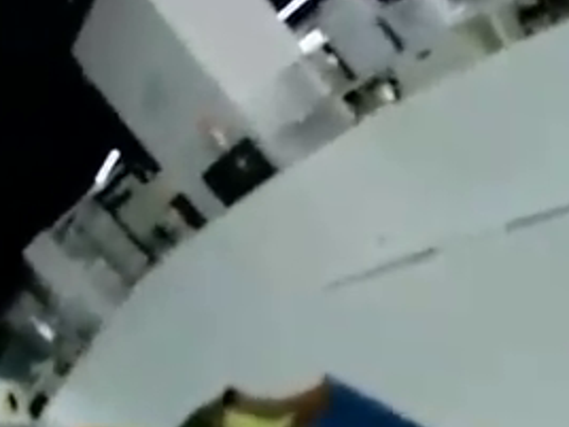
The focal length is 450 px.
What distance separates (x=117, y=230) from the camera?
6059 mm

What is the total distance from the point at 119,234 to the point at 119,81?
3391 millimetres

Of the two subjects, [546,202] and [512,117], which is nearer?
[546,202]

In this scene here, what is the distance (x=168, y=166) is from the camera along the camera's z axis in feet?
10.811

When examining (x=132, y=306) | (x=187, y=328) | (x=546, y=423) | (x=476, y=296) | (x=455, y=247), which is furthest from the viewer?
(x=132, y=306)

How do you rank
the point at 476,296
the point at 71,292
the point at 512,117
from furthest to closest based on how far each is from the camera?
the point at 71,292 > the point at 512,117 > the point at 476,296

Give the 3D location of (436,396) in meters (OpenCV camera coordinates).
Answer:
(0.074, 0.092, 0.200)

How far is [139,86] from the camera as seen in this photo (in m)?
3.016

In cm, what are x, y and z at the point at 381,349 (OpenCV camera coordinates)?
(5.9, 8.6, 26.7)

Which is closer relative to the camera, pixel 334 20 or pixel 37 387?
pixel 334 20

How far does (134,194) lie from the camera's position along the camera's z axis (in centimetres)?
566.7

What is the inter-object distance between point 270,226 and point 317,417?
54.1 centimetres

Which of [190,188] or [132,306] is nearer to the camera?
[132,306]

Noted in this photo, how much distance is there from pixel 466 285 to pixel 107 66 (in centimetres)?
339.0

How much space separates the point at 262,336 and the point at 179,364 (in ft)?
0.608

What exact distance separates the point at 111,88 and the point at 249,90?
3.801ft

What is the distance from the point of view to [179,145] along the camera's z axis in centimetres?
312.8

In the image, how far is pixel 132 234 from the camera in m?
6.095

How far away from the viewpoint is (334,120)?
10.187ft

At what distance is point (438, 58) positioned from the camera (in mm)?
2047

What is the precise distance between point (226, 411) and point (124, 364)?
567mm

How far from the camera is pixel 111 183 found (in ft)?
19.042

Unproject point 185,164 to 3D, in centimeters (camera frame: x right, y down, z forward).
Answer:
(-72.8, -36.2, 319.7)
